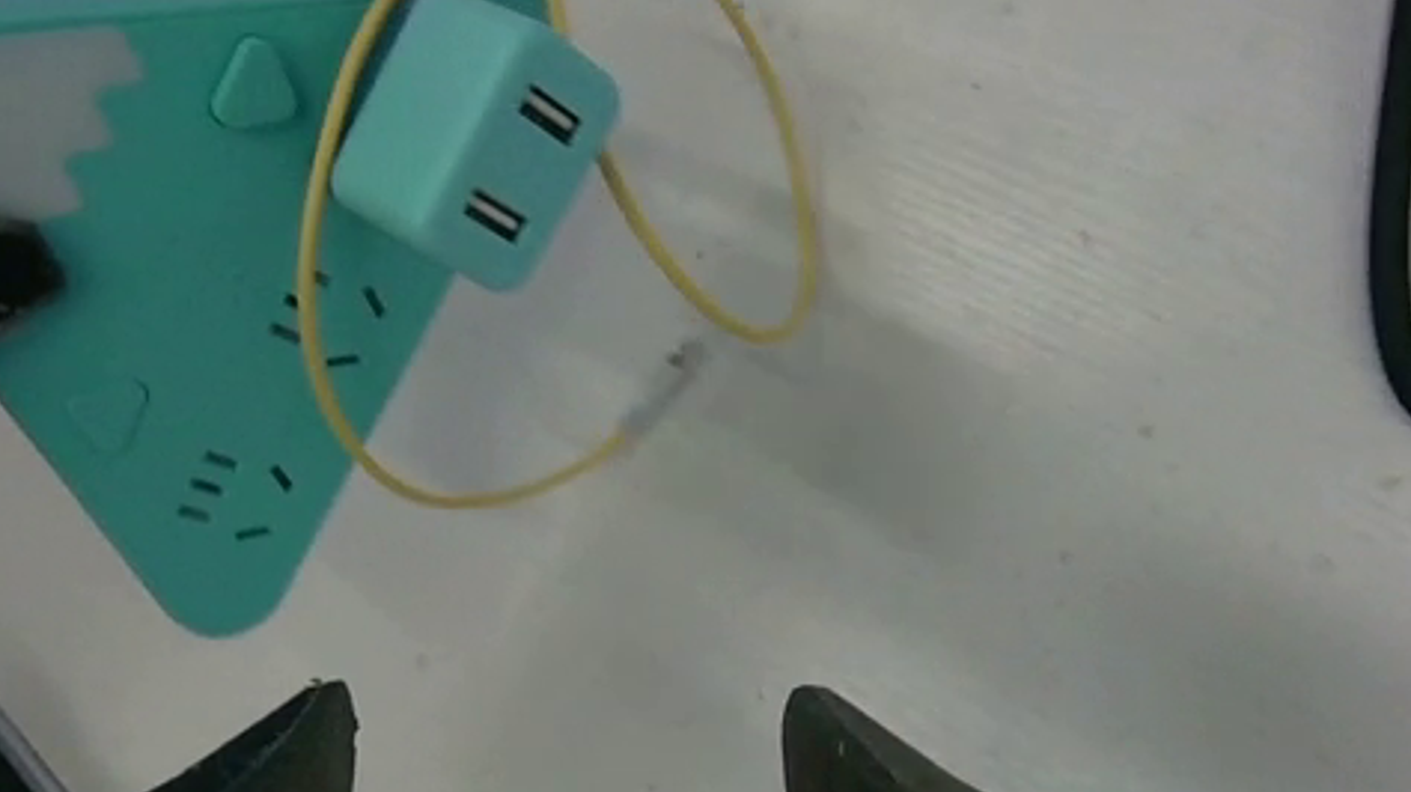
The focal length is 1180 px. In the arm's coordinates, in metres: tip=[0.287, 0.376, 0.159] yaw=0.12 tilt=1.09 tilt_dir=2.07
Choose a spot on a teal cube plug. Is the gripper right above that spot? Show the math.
Teal cube plug: at (483, 117)
Where the gripper would land: (939, 702)
Offset right in the image ≈ -0.023 m
Offset up in the image ≈ 0.091 m
Image right, in the arm's axes = (cos(yaw), sin(yaw)) = (cos(0.12), sin(0.12)) = (0.993, 0.120)
Image up, in the arm's axes = (-sin(yaw), cos(yaw)) = (-0.120, 0.993)
Move = offset right * image right + offset up * image up = -0.023 * (0.993, 0.120) + 0.091 * (-0.120, 0.993) = (-0.034, 0.088) m
New position = tip + move = (0.287, 0.376) + (-0.034, 0.088) = (0.253, 0.464) m
Distance to move = sqrt((-0.034)^2 + 0.088^2) = 0.094 m
Lined up (within 0.02 m)? 0.094 >= 0.02, so no
